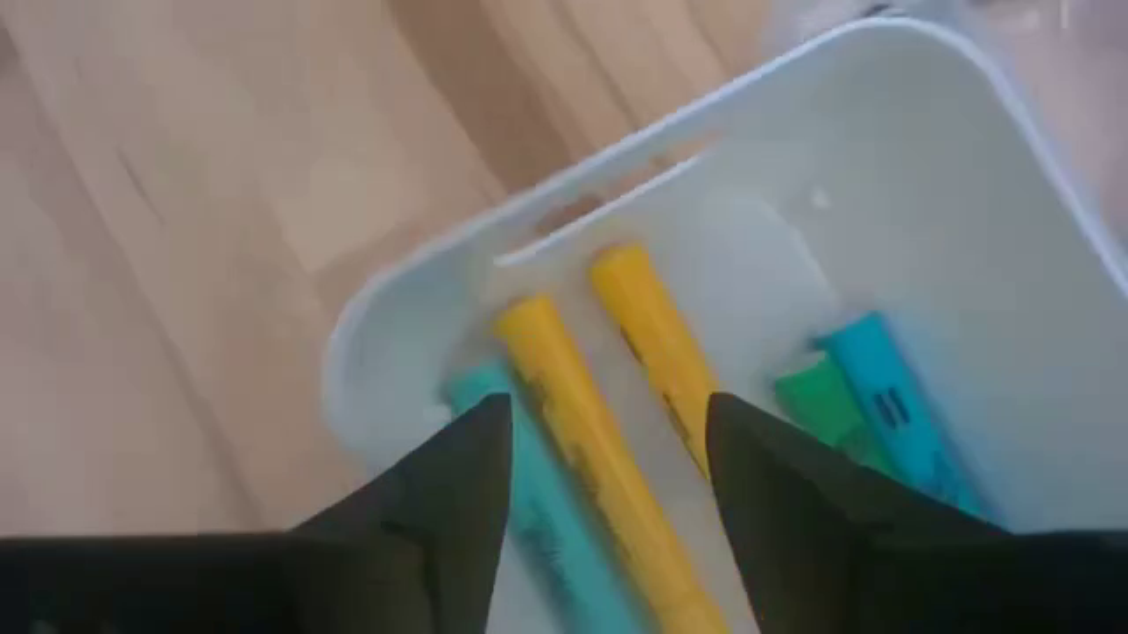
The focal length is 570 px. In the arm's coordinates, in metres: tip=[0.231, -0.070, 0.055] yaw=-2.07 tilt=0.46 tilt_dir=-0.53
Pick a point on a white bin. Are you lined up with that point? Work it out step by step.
White bin: at (832, 194)
Where the gripper would land: (594, 405)
Gap right in the image ≈ 0.067 m
Gap up in the image ≈ 0.059 m
Image right, in the arm's axes = (cos(yaw), sin(yaw)) = (cos(-2.07), sin(-2.07)) = (-0.479, -0.878)
Image up, in the arm's axes = (-sin(yaw), cos(yaw)) = (0.878, -0.479)
Move = gap right * image right + gap up * image up = 0.067 * (-0.479, -0.878) + 0.059 * (0.878, -0.479) = (0.020, -0.087) m
New position = tip + move = (0.231, -0.070) + (0.020, -0.087) = (0.251, -0.157) m
Distance to move = sqrt(0.020^2 + (-0.087)^2) = 0.089 m
Lined up (within 0.02 m)? 0.089 >= 0.02, so no
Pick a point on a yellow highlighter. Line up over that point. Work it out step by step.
Yellow highlighter: at (577, 416)
Where the gripper would land: (594, 405)
Gap right in the image ≈ -0.005 m
Gap up in the image ≈ -0.003 m
Image right, in the arm's axes = (cos(yaw), sin(yaw)) = (cos(-2.07), sin(-2.07)) = (-0.479, -0.878)
Image up, in the arm's axes = (-sin(yaw), cos(yaw)) = (0.878, -0.479)
Move = gap right * image right + gap up * image up = -0.005 * (-0.479, -0.878) + (-0.003) * (0.878, -0.479) = (0.000, 0.006) m
New position = tip + move = (0.231, -0.070) + (0.000, 0.006) = (0.231, -0.064) m
Distance to move = sqrt(0.000^2 + 0.006^2) = 0.006 m
Lined up before the move (within 0.02 m)? 0.006 < 0.02, so yes
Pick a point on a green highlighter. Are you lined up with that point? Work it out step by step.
Green highlighter: at (813, 388)
Where the gripper would land: (594, 405)
Gap right in the image ≈ 0.061 m
Gap up in the image ≈ 0.005 m
Image right, in the arm's axes = (cos(yaw), sin(yaw)) = (cos(-2.07), sin(-2.07)) = (-0.479, -0.878)
Image up, in the arm's axes = (-sin(yaw), cos(yaw)) = (0.878, -0.479)
Move = gap right * image right + gap up * image up = 0.061 * (-0.479, -0.878) + 0.005 * (0.878, -0.479) = (-0.025, -0.056) m
New position = tip + move = (0.231, -0.070) + (-0.025, -0.056) = (0.206, -0.126) m
Distance to move = sqrt((-0.025)^2 + (-0.056)^2) = 0.061 m
Lined up (within 0.02 m)? 0.061 >= 0.02, so no
